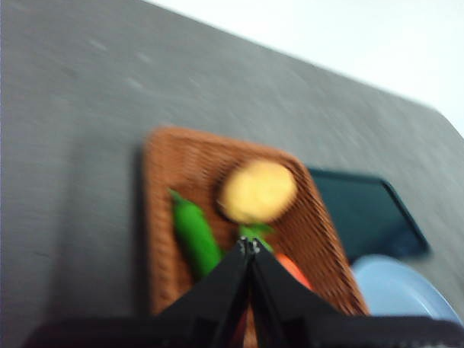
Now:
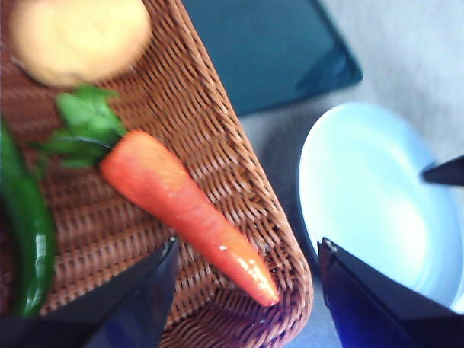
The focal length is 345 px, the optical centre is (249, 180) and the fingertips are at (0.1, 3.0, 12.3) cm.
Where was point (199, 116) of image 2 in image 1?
[320, 257]
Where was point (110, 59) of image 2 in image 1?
[272, 211]
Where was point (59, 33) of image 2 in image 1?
[250, 189]
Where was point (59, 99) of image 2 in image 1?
[238, 228]
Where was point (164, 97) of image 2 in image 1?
[294, 242]
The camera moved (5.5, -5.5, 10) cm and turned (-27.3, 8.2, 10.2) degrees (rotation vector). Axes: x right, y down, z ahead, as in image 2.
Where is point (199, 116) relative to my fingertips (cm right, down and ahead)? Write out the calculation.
Match in image 1: (320, 257)
Lens distortion: small
Corrected for the turn = (320, 257) rotated by (27.3, -8.2, -10.2) degrees = (267, 81)
Shift in x = 267 − 199 = 68 px
Pixels from centre = 267 − 249 = 18 px
Depth = (focal length × move right − pixels from centre × move ahead) / shift = (345 × 5.5 − 18 × 10) / 68 = (1897.5 − 180) / 68 = 1717.5 / 68 = 25.3 cm
Right of the camera = (x − centre x) × depth / focal length = (199 − 249) × 25.3 / 345 = -3.7 cm
Down from the camera = (y − centre y) × depth / focal length = (116 − 180) × 25.3 / 345 = -4.7 cm
From the fingertips = (right, down, depth) − fingertips = (-3.7, -4.7, 25.3) − (0.1, 3.0, 12.3) = (-3.8, -7.7, 13.0) cm
Between the fingers? no
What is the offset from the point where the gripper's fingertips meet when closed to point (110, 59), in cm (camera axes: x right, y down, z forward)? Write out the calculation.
Match in image 1: (272, 211)
Lens distortion: small
Corrected for the turn = (272, 211) rotated by (27.3, -8.2, -10.2) degrees = (212, 40)
Shift in x = 212 − 110 = 102 px
Pixels from centre = 212 − 249 = -37 px
Depth = (focal length × move right − pixels from centre × move ahead) / shift = (345 × 5.5 − (-37) × 10) / 102 = (1897.5 − (-370)) / 102 = 2267.5 / 102 = 22.2 cm
Right of the camera = (x − centre x) × depth / focal length = (110 − 249) × 22.2 / 345 = -8.9 cm
Down from the camera = (y − centre y) × depth / focal length = (59 − 180) × 22.2 / 345 = -7.8 cm
From the fingertips = (right, down, depth) − fingertips = (-8.9, -7.8, 22.2) − (0.1, 3.0, 12.3) = (-9.0, -10.8, 9.9) cm
Between the fingers? no
